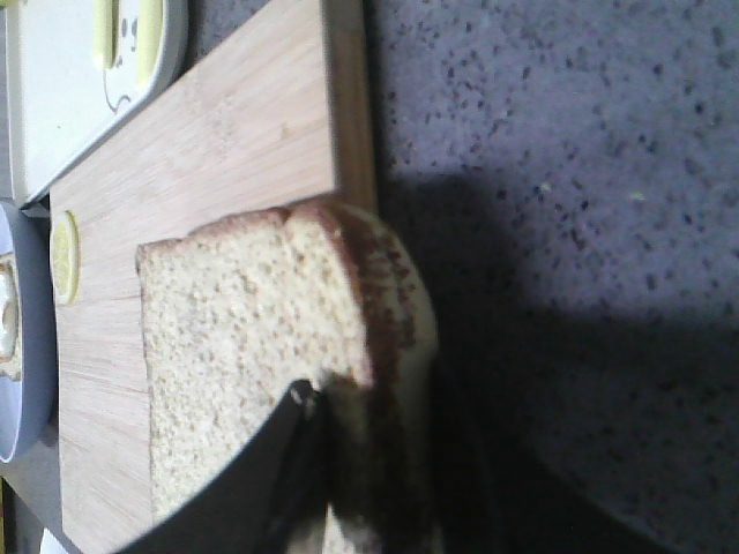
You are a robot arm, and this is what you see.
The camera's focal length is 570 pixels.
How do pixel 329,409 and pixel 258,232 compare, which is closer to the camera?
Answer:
pixel 329,409
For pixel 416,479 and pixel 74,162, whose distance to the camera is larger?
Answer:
pixel 74,162
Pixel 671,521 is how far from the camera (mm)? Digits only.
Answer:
106
